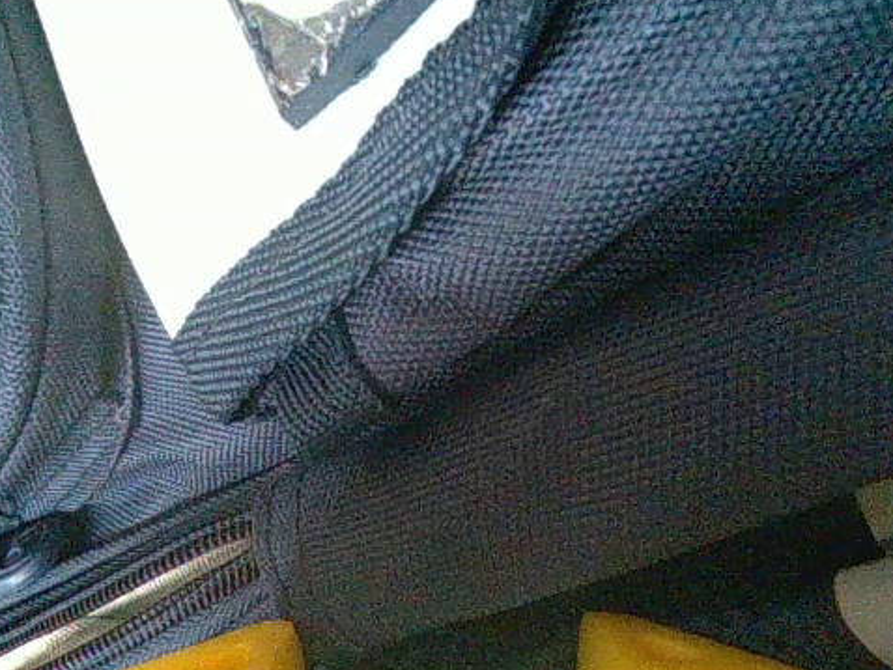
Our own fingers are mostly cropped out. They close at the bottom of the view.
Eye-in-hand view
Q1. Sideways distance, fingertips to the silvery zipper at (92, 622)? A rough figure will do. Say it as you would aloud.
A1. five centimetres to the left

Q2. Give the two-axis move, ignoring depth, that centers the gripper on the backpack at (669, 359). A rough figure will do. Say it as you would aloud.
A2. two centimetres to the right, five centimetres up

